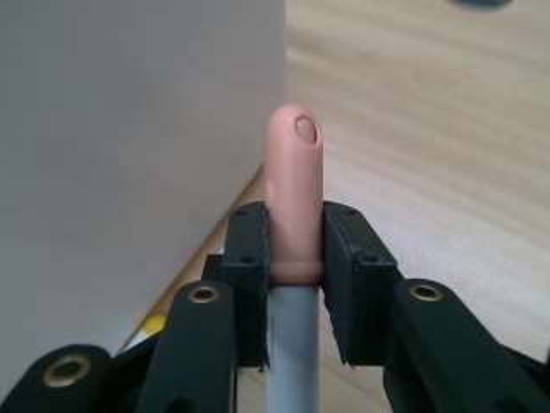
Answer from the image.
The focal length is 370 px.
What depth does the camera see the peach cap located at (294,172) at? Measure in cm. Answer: 9.2
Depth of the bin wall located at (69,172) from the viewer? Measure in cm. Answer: 8.7
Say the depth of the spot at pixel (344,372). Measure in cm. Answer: 15.6
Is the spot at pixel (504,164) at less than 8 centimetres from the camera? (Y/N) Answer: N
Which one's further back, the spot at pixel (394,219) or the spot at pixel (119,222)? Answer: spot at pixel (394,219)
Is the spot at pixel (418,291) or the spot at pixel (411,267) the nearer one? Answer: spot at pixel (418,291)
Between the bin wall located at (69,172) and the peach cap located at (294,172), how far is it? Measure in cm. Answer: 5.4
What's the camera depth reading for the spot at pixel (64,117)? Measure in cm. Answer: 7.7
